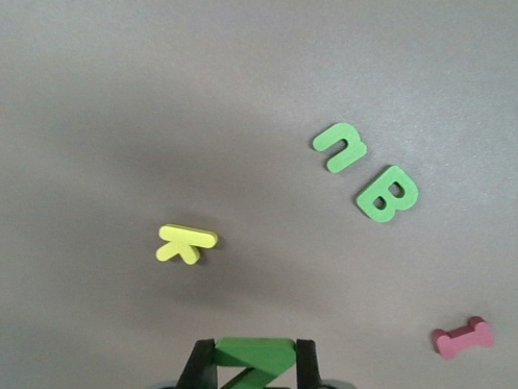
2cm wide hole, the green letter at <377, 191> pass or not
nope
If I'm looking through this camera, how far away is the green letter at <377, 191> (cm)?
about 22cm
